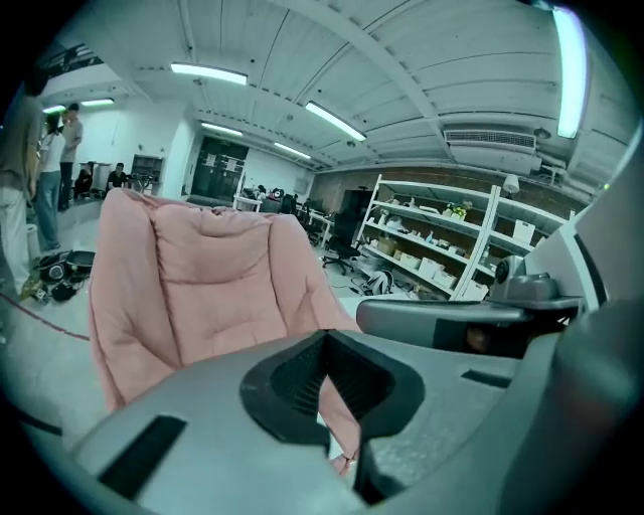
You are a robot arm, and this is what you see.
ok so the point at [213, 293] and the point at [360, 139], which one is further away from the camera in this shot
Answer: The point at [360, 139]
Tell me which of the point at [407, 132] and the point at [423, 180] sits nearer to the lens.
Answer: The point at [407, 132]
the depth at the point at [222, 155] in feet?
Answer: ~13.2 feet
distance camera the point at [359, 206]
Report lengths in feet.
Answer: ~11.0 feet
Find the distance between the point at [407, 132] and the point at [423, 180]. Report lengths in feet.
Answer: ~3.2 feet
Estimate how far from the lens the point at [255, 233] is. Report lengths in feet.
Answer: ~1.6 feet
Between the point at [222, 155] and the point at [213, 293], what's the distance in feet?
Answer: ~19.7 feet
